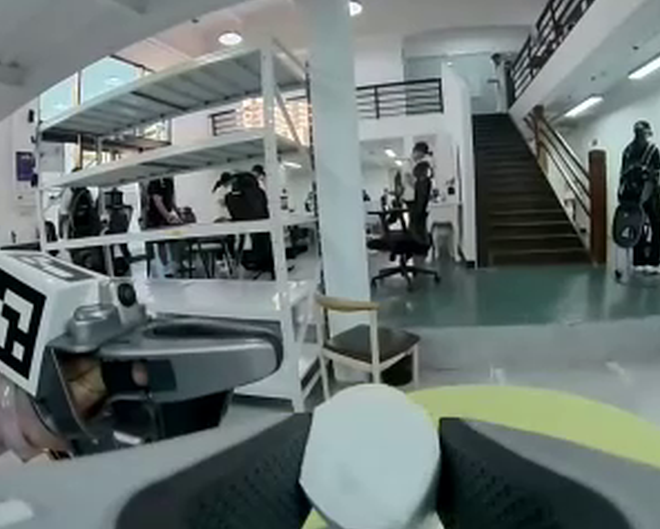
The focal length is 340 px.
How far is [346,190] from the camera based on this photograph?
6.373 ft

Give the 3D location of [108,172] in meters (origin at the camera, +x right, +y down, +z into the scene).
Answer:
(-1.395, -0.552, 1.924)

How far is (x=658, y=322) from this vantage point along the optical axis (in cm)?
152.1

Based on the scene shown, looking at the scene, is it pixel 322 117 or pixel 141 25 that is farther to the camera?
pixel 141 25

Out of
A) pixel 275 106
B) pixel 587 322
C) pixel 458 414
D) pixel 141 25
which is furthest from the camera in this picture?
pixel 141 25

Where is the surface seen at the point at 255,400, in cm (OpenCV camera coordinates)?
(-44.3, 78.4, 189.7)

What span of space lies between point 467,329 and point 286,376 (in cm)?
108.0

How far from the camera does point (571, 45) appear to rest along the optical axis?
9.431 ft

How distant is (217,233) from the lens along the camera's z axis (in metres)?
1.632

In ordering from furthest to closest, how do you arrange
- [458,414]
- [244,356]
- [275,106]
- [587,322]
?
1. [587,322]
2. [275,106]
3. [458,414]
4. [244,356]

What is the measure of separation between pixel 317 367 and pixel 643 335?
2082 mm

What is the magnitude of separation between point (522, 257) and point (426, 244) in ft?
4.408

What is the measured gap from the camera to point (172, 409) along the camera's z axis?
8.16 inches

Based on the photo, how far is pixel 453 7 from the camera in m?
5.510

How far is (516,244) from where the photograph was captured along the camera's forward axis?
3490 mm

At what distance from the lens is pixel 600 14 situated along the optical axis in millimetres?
2110

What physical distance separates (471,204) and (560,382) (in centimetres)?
224.2

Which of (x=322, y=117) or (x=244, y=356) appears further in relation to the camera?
(x=322, y=117)

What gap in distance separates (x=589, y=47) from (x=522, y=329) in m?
3.164

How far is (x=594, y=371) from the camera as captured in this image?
1.640 metres

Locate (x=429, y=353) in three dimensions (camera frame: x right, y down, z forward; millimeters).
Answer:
(607, 561, 2004)

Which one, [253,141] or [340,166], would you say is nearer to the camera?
[253,141]

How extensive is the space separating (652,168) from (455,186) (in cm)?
224.3
